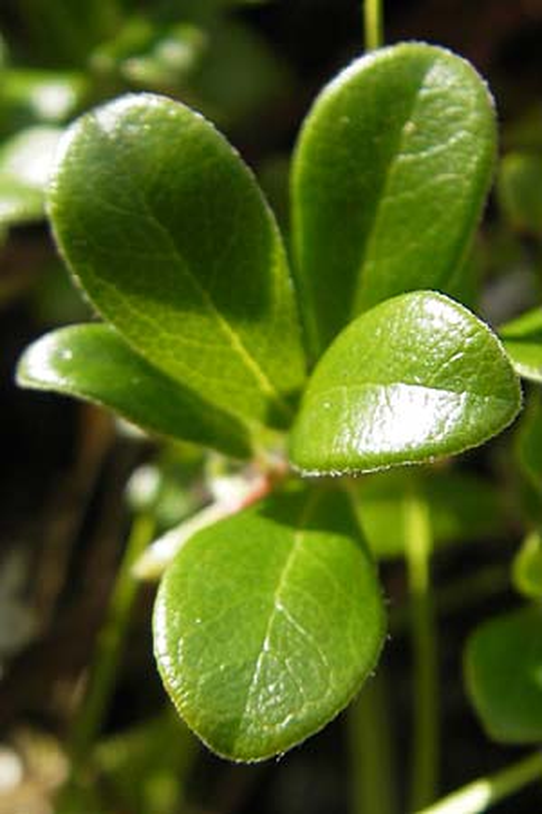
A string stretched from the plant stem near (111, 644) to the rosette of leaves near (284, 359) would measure three centimetres.
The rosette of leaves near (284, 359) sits eleven centimetres from the camera.
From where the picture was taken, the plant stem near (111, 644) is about thirteen centimetres away.
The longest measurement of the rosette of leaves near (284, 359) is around four centimetres.
